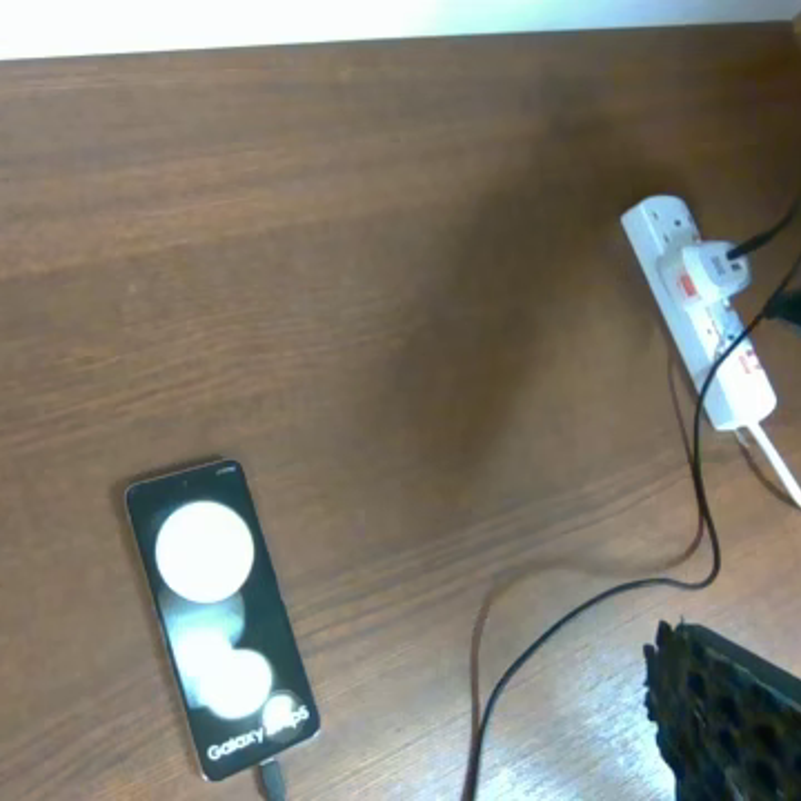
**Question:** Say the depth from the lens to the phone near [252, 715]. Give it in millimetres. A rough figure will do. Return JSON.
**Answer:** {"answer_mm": 397}

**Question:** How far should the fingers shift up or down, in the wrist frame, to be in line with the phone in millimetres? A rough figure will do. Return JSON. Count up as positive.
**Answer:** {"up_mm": -258}

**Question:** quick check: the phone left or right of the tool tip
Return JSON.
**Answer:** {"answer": "left"}

